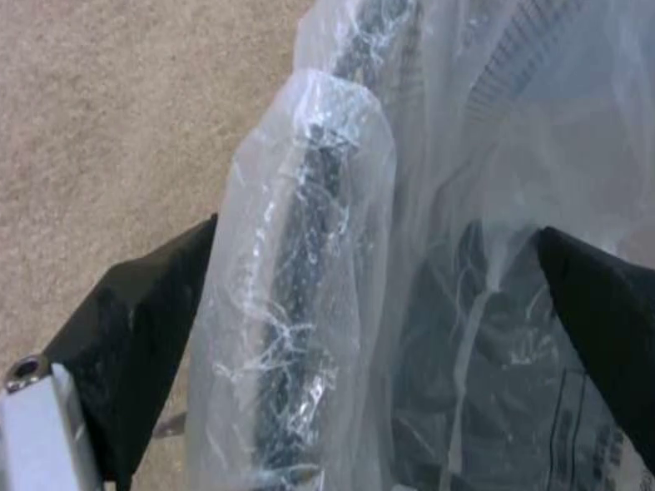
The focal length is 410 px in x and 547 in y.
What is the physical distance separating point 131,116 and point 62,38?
8.1 cm

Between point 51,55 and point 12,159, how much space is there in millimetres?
72

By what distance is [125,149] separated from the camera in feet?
1.11

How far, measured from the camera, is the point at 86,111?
343mm

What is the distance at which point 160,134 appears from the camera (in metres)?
0.34

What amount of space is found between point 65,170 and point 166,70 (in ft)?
0.33

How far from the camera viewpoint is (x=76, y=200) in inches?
13.08

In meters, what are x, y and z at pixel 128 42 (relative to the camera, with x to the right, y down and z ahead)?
(-0.166, -0.128, 0.351)

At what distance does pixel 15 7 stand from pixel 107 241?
0.18 m

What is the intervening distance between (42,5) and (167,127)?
0.452 ft

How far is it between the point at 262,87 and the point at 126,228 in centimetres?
13.7

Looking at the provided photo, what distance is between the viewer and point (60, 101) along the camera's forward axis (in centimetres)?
34.4

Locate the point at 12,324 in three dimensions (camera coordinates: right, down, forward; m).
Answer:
(-0.235, 0.045, 0.318)

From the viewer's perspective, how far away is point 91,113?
1.123ft

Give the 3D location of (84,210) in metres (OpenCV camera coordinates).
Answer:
(-0.190, -0.021, 0.331)

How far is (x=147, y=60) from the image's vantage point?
34.9 cm

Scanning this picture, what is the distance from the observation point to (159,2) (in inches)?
14.03

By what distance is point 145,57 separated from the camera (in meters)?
0.35
